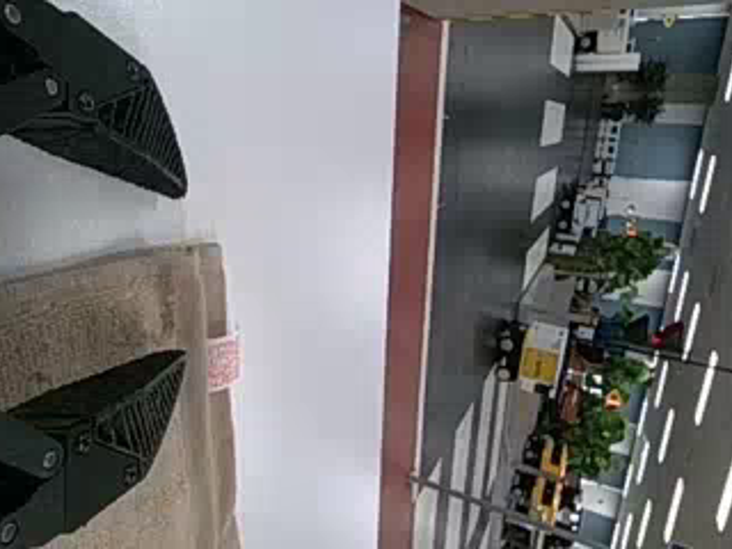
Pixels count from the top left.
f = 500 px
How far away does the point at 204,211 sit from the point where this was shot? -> 21.6 cm
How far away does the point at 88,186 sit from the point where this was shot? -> 16.4 cm
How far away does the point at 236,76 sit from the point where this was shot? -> 21.9 cm
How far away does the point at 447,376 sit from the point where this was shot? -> 389.2 cm
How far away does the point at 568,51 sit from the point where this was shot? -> 689.6 cm
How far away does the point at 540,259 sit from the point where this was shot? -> 766.1 cm
